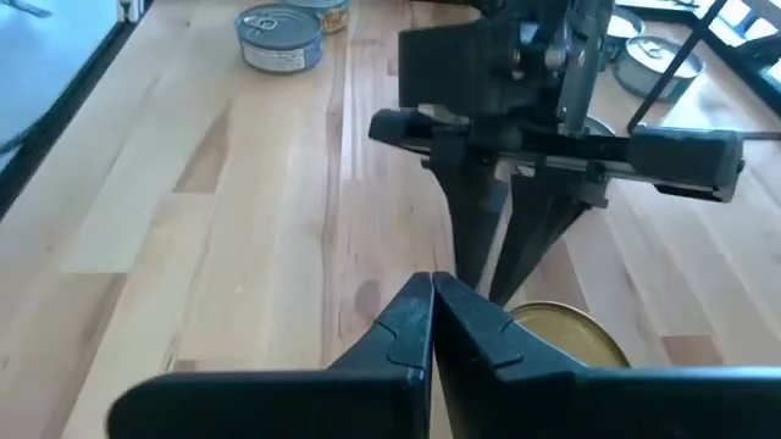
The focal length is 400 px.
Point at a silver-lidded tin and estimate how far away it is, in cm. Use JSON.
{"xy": [277, 28], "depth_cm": 39.2}
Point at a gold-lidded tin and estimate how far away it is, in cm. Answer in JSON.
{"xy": [563, 324], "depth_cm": 23.0}
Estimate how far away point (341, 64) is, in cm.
42.4
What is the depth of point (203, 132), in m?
0.338
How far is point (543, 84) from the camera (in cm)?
16.4
